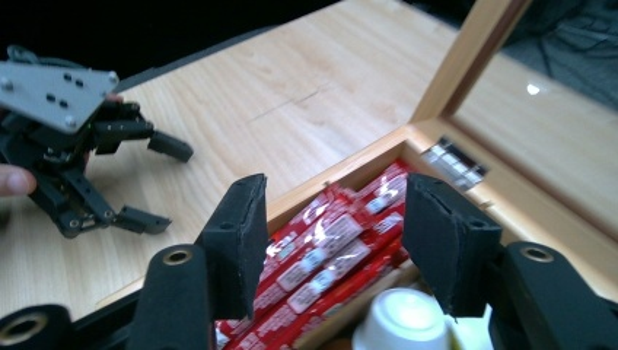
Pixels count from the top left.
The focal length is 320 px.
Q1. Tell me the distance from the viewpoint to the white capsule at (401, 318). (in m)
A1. Close to 0.157 meters.

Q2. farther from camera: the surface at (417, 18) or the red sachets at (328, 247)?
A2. Farther: the surface at (417, 18)

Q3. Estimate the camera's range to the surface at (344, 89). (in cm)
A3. 37.2 centimeters.

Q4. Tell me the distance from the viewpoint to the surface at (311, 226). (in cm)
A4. It's 18.9 centimeters away.

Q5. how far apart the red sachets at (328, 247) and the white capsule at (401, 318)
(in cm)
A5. approx 5.2 centimeters

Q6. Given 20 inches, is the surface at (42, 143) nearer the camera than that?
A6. Yep

